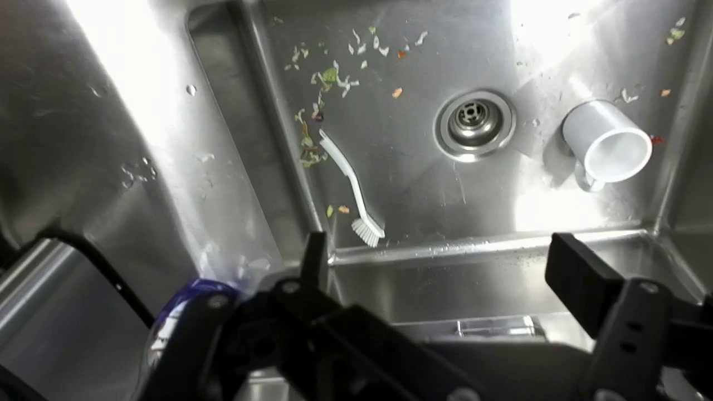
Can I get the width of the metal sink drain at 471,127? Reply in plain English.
120 mm wide.
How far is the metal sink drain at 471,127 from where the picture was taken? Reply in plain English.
Estimated at 646 mm.
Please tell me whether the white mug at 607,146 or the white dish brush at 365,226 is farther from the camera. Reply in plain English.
Looks like the white dish brush.
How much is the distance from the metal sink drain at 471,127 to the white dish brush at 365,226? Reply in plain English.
Around 265 mm, point to point.
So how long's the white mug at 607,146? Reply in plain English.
Somewhere around 123 mm.
